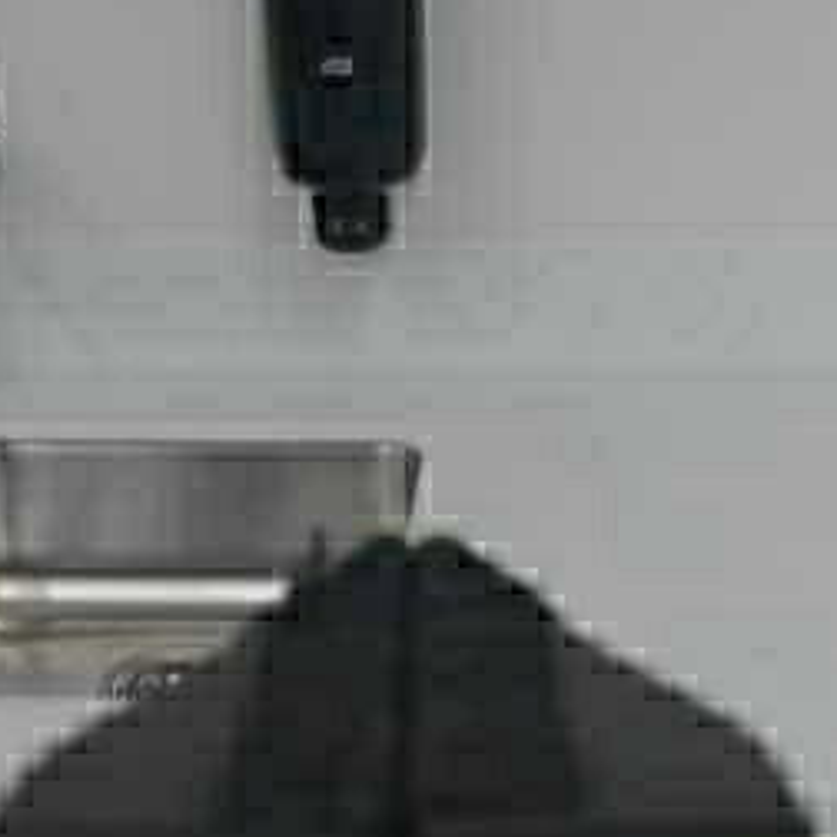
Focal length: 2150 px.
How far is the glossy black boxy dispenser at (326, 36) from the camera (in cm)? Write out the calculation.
Actual span ≈ 9.4 cm
Endpoints: (270, 38), (422, 34)
Span in the image = √((422 - 270)² + (38 - 34)²) = 152 px
Distance from the camera = focal length × actual span / span in the image = 2150 × 9.4 / 152 = 133.0 cm
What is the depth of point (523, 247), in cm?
144.8
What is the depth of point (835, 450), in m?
1.35
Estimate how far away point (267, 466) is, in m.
1.40
